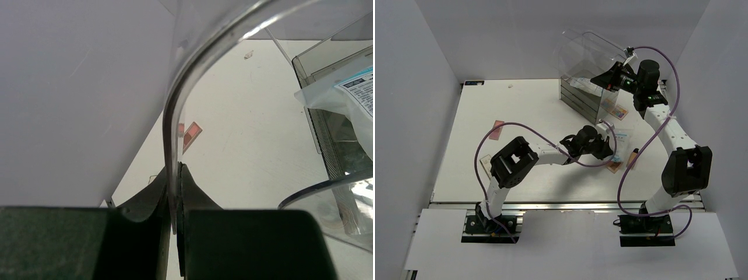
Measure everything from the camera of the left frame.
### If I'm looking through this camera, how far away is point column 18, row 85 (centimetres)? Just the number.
65.0

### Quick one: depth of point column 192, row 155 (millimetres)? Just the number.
649

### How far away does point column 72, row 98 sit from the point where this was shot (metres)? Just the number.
0.733

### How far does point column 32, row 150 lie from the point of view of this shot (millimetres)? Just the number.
728

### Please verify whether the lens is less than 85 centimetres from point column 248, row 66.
yes

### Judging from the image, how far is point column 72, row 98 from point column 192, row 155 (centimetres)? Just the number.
43.1

